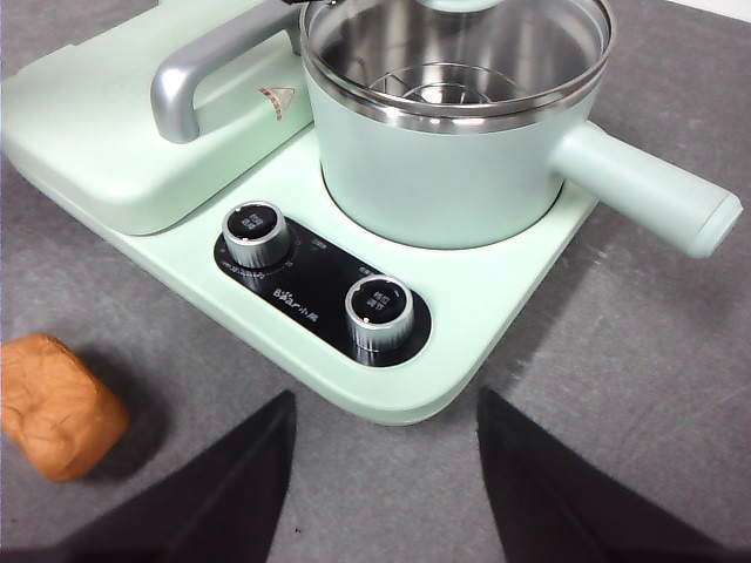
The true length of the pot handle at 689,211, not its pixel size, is 8.2 centimetres.
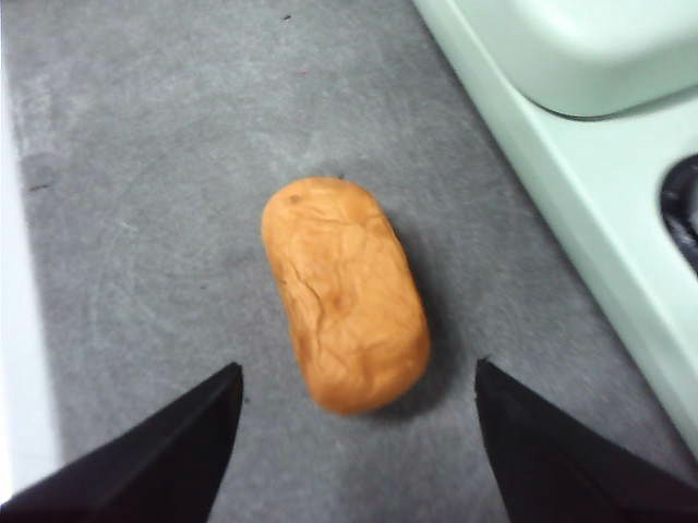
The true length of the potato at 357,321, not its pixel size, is 8.7 centimetres.
